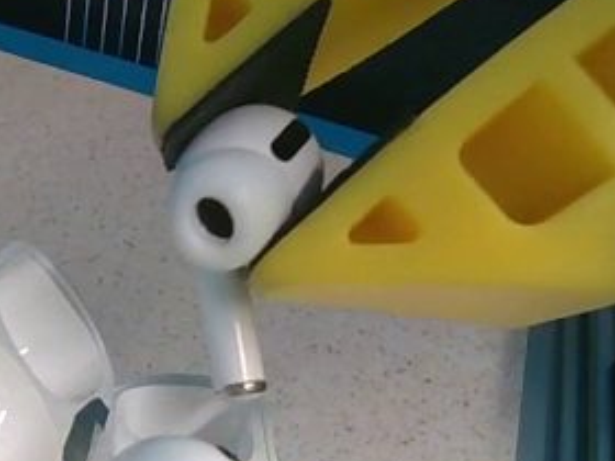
Input: Is the surface at (x=537, y=315) in front of the surface at (x=539, y=387), as seen from the camera? True or false?
Output: true
Input: Which is the far one, the surface at (x=185, y=42) or the surface at (x=115, y=12)?
Output: surface at (x=115, y=12)
Input: Distance of the surface at (x=561, y=290) from the lens? Report lengths in inches.
Output: 3.2
Input: Can you tell how far the surface at (x=113, y=330) is from the camera? Report lengths in inches.
Output: 18.3
Input: How far is the surface at (x=561, y=290) away from the surface at (x=113, y=330)? Report lengths in inches.
Output: 16.1
Input: the camera and the surface at (x=176, y=108) less than 7.4 in apart? True or false?
Output: true
